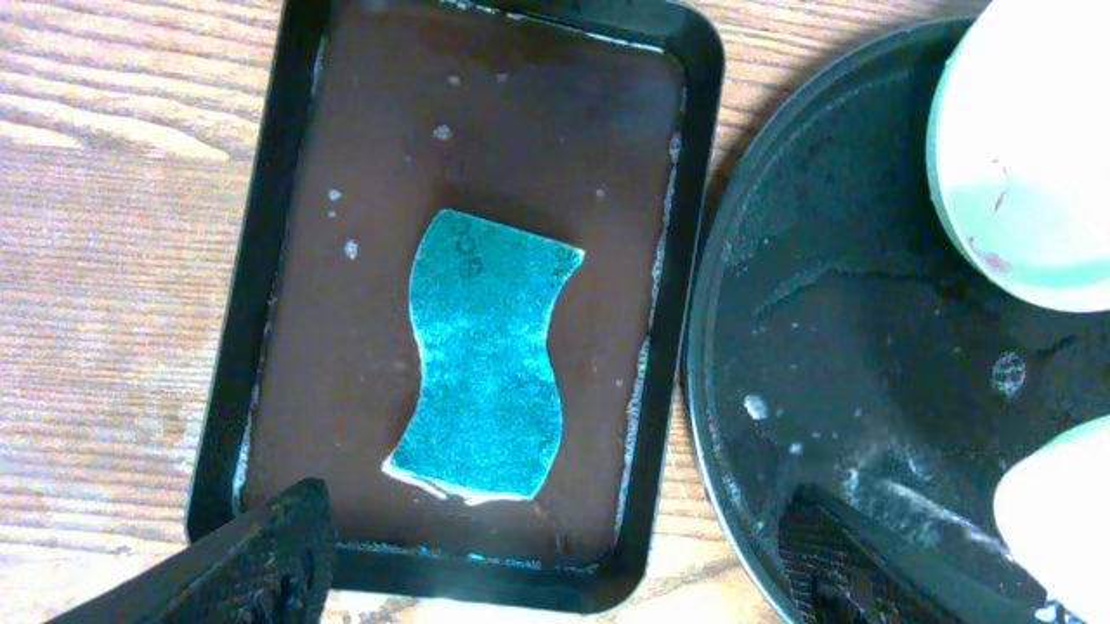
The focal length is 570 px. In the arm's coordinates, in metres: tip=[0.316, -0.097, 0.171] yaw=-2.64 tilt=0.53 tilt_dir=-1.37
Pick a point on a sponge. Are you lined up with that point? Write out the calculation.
Sponge: at (476, 451)
Going straight down, the gripper lands at: (494, 402)
Gap right in the picture: about -0.009 m
Gap up in the picture: about -0.022 m
Picture right, in the arm's axes = (cos(yaw), sin(yaw)) = (cos(-2.64), sin(-2.64)) = (-0.877, -0.481)
Picture up, in the arm's axes = (-sin(yaw), cos(yaw)) = (0.481, -0.877)
Move = gap right * picture right + gap up * picture up = -0.009 * (-0.877, -0.481) + (-0.022) * (0.481, -0.877) = (-0.003, 0.024) m
New position = tip + move = (0.316, -0.097) + (-0.003, 0.024) = (0.313, -0.073) m
Distance to move = sqrt((-0.003)^2 + 0.024^2) = 0.024 m
Lined up (within 0.02 m)? 0.024 >= 0.02, so no
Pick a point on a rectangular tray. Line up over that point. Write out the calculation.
Rectangular tray: at (661, 25)
Going straight down, the gripper lands at: (494, 402)
Gap right in the picture: about 0.073 m
Gap up in the picture: about 0.175 m
Picture right, in the arm's axes = (cos(yaw), sin(yaw)) = (cos(-2.64), sin(-2.64)) = (-0.877, -0.481)
Picture up, in the arm's axes = (-sin(yaw), cos(yaw)) = (0.481, -0.877)
Move = gap right * picture right + gap up * picture up = 0.073 * (-0.877, -0.481) + 0.175 * (0.481, -0.877) = (0.020, -0.189) m
New position = tip + move = (0.316, -0.097) + (0.020, -0.189) = (0.336, -0.286) m
Distance to move = sqrt(0.020^2 + (-0.189)^2) = 0.190 m
Lined up before moving (within 0.02 m)? 0.190 >= 0.02, so no
